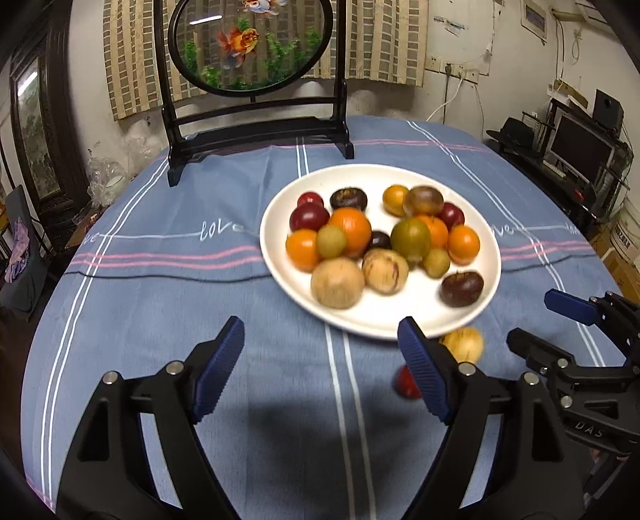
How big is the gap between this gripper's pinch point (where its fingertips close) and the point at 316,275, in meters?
0.067

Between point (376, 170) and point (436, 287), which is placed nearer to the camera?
point (436, 287)

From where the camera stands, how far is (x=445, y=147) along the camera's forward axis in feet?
1.519

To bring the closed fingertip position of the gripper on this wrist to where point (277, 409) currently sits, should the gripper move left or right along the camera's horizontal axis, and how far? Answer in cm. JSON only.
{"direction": "left", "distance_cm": 3.0}

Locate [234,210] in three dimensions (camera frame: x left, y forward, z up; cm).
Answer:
(11.1, 30.3, 5.7)

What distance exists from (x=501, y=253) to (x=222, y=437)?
1.145ft

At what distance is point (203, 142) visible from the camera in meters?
0.418

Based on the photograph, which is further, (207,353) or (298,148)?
(298,148)

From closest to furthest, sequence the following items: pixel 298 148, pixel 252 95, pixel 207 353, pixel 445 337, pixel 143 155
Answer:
pixel 207 353
pixel 445 337
pixel 252 95
pixel 298 148
pixel 143 155

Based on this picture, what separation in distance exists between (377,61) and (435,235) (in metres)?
0.884

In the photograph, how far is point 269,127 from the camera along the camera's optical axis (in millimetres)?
434

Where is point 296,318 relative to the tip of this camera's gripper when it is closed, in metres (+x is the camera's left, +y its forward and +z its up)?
(0.019, 0.071, -0.019)

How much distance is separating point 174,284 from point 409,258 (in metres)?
0.233

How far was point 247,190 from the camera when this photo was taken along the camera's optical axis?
13.30 inches

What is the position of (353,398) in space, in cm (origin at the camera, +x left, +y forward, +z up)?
(-2.4, 15.5, -10.4)

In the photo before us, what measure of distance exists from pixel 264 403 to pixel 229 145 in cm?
45.4

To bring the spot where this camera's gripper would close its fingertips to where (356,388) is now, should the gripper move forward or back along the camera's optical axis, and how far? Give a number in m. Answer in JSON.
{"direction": "forward", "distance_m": 0.030}

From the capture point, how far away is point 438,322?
0.183m

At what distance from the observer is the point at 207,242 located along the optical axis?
26.6cm

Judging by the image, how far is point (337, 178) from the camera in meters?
0.322

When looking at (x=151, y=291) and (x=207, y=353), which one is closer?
(x=207, y=353)

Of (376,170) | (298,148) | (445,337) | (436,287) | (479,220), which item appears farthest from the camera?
(298,148)

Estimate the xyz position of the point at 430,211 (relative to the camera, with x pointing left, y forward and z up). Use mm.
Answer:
(-114, 234, 44)

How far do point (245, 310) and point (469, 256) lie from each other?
0.741 feet

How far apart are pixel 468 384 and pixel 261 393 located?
0.143m

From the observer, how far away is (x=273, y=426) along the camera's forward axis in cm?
13.8

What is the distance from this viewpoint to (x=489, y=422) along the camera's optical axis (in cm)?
12.5
